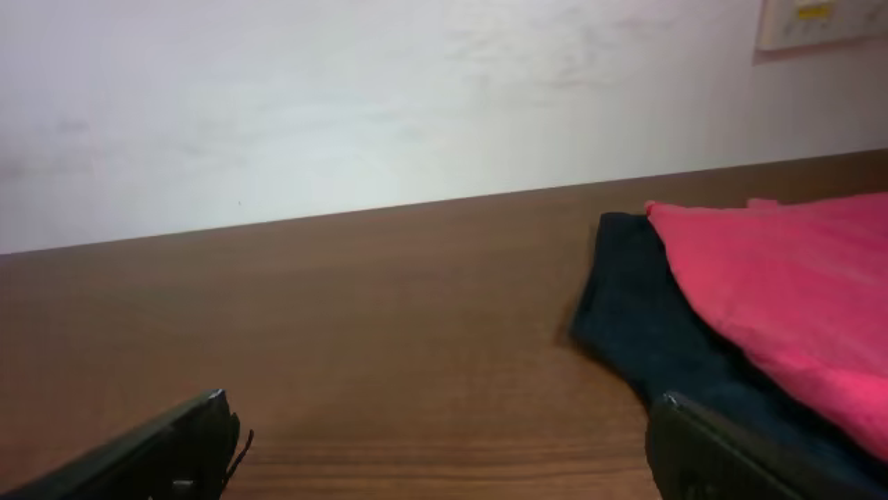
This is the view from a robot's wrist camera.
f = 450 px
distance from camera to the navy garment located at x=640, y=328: 33.1 centimetres
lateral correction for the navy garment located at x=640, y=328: right
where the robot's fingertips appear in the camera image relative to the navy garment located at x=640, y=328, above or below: below
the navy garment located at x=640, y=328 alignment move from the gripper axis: 14.7 centimetres to the right / 12.0 centimetres down
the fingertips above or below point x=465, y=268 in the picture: below
